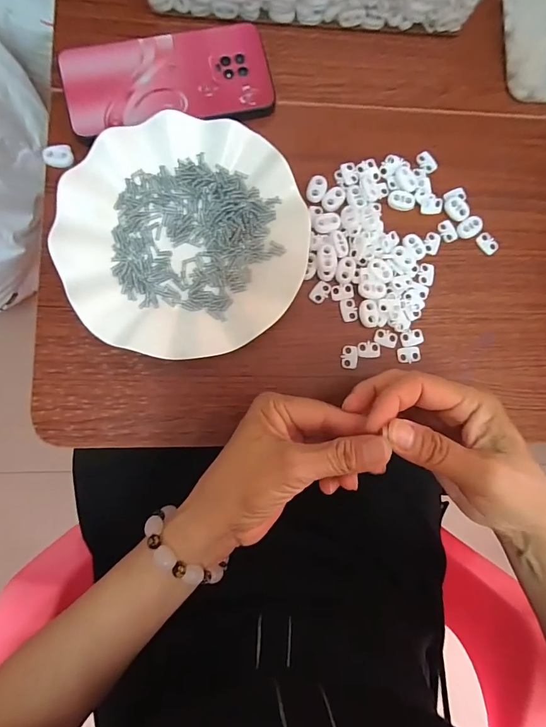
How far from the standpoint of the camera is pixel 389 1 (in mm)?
312

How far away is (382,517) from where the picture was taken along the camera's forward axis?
0.407 m

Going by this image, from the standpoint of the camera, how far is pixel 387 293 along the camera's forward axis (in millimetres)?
314

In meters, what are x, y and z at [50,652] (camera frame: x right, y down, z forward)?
(-0.138, 0.180, 0.237)

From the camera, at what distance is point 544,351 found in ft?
1.067

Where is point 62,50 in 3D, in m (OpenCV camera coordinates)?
(-0.172, -0.256, 0.311)

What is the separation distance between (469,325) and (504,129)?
0.580 ft

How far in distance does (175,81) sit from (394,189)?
201 millimetres

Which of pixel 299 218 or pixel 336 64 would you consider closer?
pixel 299 218

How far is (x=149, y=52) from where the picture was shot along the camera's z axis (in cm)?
31.2

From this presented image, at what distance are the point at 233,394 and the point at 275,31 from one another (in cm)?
31.8

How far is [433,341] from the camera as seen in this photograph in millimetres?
317

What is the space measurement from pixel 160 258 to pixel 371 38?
0.902 ft

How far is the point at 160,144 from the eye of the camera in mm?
299

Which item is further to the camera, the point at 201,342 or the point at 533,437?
the point at 533,437

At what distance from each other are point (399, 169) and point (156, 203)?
0.669ft

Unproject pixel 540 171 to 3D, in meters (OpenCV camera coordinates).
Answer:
(0.239, -0.171, 0.341)

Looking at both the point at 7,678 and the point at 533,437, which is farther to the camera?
the point at 533,437

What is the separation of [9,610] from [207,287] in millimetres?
302

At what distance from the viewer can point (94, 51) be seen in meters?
0.310

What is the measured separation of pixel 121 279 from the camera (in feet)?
0.955

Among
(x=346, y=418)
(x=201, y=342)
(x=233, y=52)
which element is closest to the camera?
(x=346, y=418)

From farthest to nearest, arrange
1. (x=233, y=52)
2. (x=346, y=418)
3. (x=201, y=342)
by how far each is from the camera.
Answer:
(x=233, y=52)
(x=201, y=342)
(x=346, y=418)
